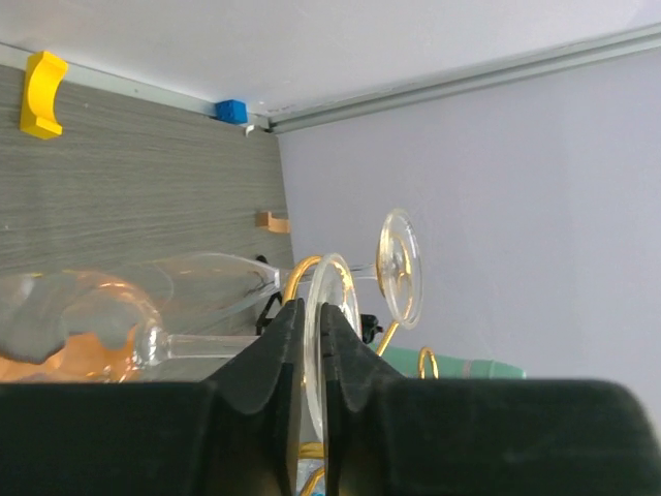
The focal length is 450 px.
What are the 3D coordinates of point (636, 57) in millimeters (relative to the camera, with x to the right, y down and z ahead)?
(462, -288, 682)

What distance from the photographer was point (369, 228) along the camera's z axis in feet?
2.832

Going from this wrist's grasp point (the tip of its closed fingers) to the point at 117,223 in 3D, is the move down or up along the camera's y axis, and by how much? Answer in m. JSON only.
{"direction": "up", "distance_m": 0.046}

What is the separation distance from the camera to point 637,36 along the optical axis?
65.9 cm

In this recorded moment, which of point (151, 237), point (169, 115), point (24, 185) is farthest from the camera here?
point (169, 115)

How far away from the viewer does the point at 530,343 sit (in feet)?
2.581

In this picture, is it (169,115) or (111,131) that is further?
(169,115)

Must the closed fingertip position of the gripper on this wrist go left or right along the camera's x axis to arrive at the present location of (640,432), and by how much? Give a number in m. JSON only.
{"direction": "right", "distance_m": 0.030}

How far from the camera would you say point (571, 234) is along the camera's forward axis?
2.439ft

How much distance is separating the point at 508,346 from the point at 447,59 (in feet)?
1.628

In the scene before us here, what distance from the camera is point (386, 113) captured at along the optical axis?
0.824m

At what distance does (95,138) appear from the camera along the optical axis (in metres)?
0.474

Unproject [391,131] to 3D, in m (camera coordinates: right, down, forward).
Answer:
(0.112, -0.214, 0.825)

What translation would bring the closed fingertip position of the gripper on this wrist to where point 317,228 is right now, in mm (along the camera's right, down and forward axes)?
(-19, -57, 750)

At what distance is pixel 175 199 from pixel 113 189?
0.099 metres

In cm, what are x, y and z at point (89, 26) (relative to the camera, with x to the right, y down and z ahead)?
(-22.2, -20.4, 40.1)

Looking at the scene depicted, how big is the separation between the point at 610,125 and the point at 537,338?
0.365m

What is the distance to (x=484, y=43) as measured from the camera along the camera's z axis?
0.627 metres

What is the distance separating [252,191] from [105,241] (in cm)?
32.5

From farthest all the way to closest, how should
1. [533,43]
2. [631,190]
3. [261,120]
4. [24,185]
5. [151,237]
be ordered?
[261,120] > [631,190] > [533,43] > [151,237] > [24,185]

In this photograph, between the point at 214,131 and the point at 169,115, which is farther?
the point at 214,131

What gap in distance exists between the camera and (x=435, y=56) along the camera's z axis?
2.127 feet

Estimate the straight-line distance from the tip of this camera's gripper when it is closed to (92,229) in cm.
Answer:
39.9

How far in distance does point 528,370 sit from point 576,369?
0.076m

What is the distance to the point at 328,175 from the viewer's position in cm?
87.8

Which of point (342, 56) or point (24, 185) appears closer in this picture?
point (24, 185)

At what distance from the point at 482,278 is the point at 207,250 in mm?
480
